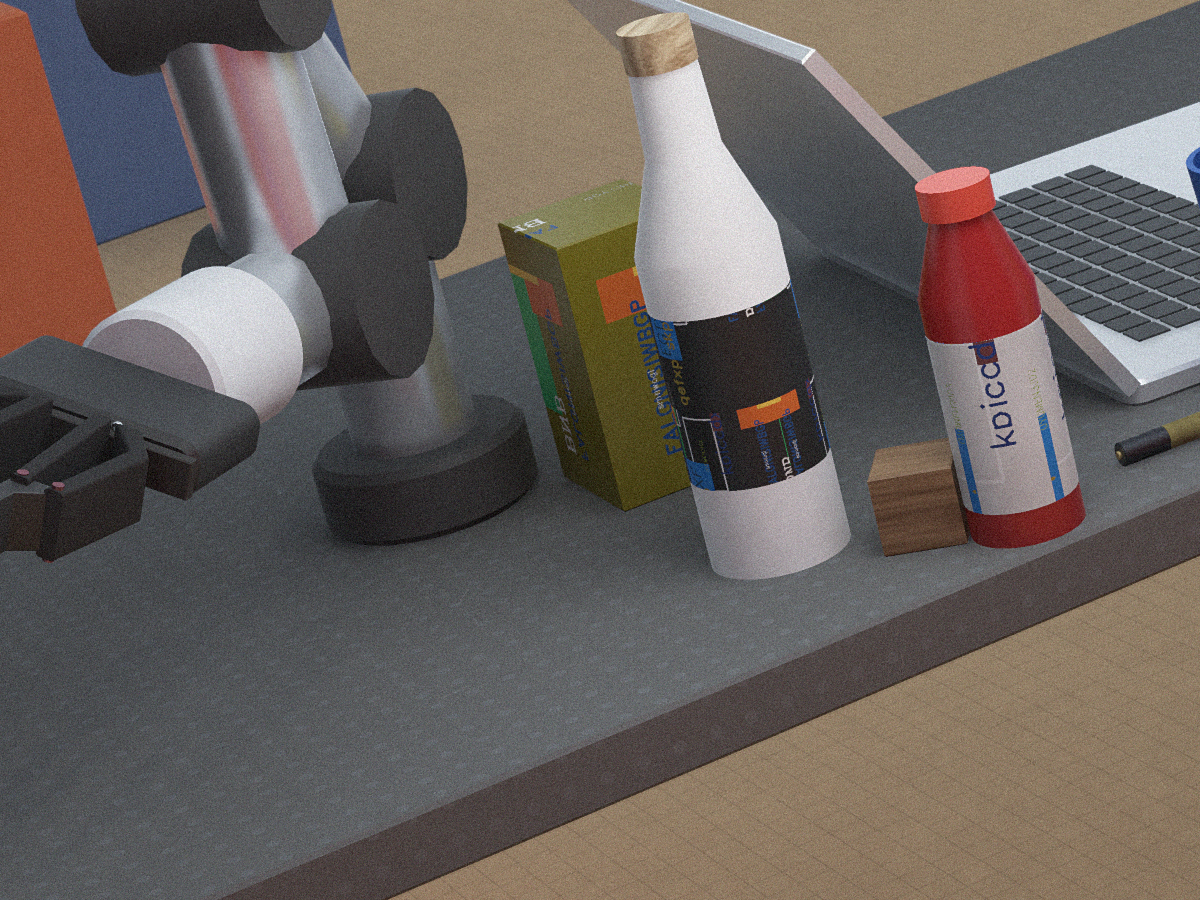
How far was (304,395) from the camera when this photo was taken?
77.60 inches

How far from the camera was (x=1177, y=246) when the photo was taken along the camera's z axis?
71.44 inches

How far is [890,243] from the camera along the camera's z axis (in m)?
1.79

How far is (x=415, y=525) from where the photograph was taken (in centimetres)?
171.6

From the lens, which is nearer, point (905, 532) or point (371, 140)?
point (905, 532)

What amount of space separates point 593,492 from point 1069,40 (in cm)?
327.9

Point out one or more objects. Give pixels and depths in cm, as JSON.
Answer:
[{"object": "bottle", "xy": [726, 326], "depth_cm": 154.2}, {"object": "block", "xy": [917, 498], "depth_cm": 155.7}]

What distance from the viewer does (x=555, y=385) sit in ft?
5.64

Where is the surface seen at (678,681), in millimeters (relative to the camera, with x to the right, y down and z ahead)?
(31, 91, 1500)

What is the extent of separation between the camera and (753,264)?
60.60 inches

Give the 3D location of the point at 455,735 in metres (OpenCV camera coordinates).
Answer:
(-0.057, 0.112, 1.504)

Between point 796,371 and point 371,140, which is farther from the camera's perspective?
point 371,140

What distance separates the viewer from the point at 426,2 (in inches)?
238.90

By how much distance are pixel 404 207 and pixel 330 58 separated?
0.07 m

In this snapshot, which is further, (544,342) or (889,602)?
(544,342)

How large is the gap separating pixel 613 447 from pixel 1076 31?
10.987 ft

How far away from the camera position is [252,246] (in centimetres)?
161.6

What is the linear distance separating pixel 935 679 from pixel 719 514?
1573 millimetres
